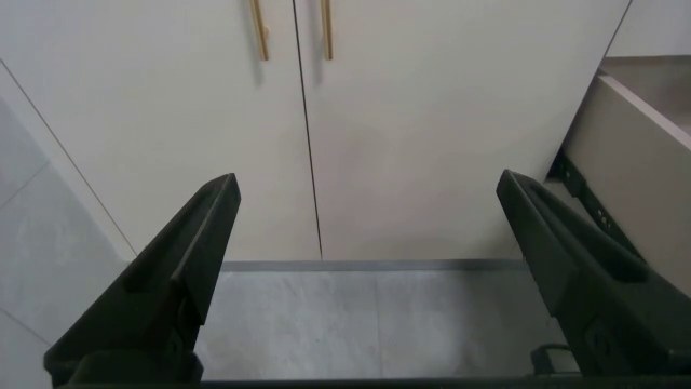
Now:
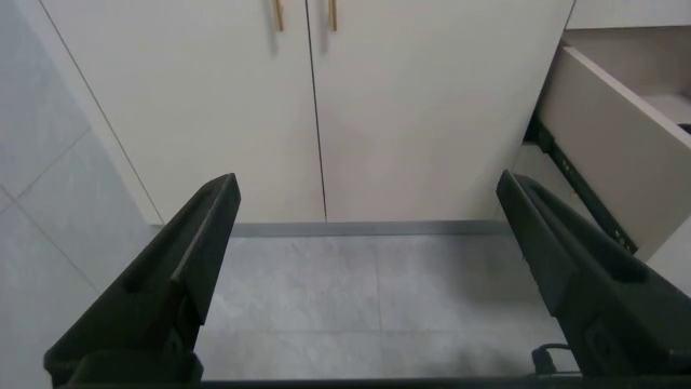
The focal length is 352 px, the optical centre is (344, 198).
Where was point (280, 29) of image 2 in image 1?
[264, 58]
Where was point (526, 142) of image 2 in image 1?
[552, 177]
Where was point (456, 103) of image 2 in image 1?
[472, 138]
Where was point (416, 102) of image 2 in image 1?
[425, 137]
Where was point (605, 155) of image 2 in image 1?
[657, 213]
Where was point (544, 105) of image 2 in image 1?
[575, 142]
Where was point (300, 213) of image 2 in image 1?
[293, 251]
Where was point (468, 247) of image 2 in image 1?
[478, 285]
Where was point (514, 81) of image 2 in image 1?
[541, 115]
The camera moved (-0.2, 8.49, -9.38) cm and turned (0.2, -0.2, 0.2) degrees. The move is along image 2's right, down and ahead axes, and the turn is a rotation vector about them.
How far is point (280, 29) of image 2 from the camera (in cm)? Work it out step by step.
Same point in image 1: (264, 58)
Lens distortion: small
With the camera's turn undone = (264, 58) rotated by (-0.2, 0.2, -0.2) degrees = (265, 60)
Shift in y = 60 − 29 = 31 px
Pixels from centre = 60 − 198 = -138 px
Depth = (focal length × move down − pixels from centre × move ahead) ÷ shift = (352 × 8.49 − (-138) × (-9.38)) ÷ 31 = (2988.48 − 1294.44) ÷ 31 = 1694.04 ÷ 31 = 54.6 cm
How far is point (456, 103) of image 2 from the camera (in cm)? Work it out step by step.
Same point in image 1: (472, 138)
Lens distortion: small
With the camera's turn undone = (472, 138) rotated by (-0.2, 0.2, -0.2) degrees = (473, 139)
Shift in y = 139 − 103 = 36 px
Pixels from centre = 139 − 198 = -59 px
Depth = (focal length × move down − pixels from centre × move ahead) ÷ shift = (352 × 8.49 − (-59) × (-9.38)) ÷ 36 = (2988.48 − 553.42) ÷ 36 = 2435.06 ÷ 36 = 67.6 cm
